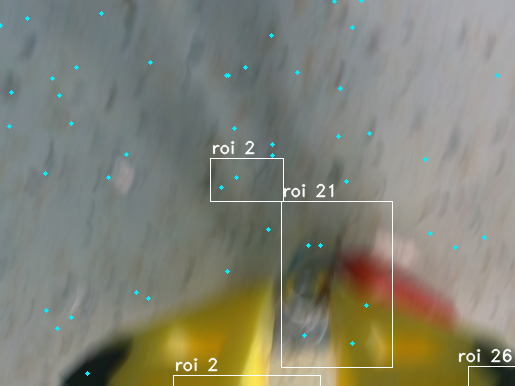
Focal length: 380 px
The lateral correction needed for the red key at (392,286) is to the right.
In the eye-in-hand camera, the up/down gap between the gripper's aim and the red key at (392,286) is 2mm up.
